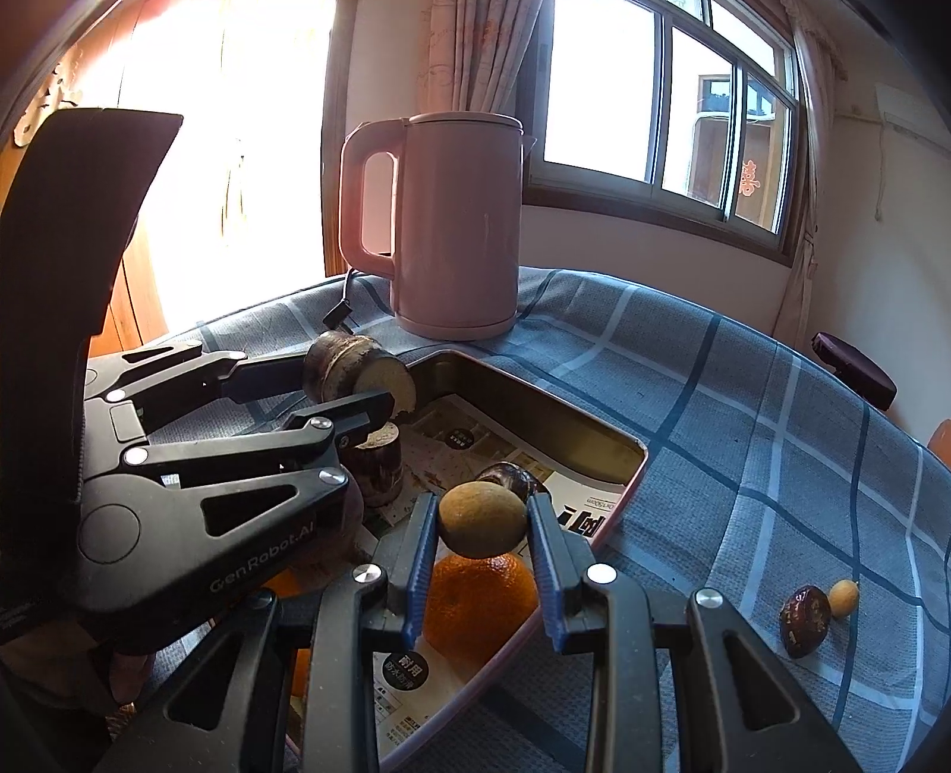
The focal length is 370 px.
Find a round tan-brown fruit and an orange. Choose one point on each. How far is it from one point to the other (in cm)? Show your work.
Round tan-brown fruit: pixel (483, 521), depth ~ 10.4 cm
Orange: pixel (480, 599), depth ~ 11.2 cm
Offset across the image ~ 3.1 cm
Depth offset = 11.2 - 10.4 = 0.8 cm
Distance = sqrt(offset across the image**2 + depth offset**2) = sqrt(3.1**2 + 0.8**2) = 3.2 cm
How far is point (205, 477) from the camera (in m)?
0.077
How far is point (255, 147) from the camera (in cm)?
70.7
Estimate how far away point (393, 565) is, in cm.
8.1
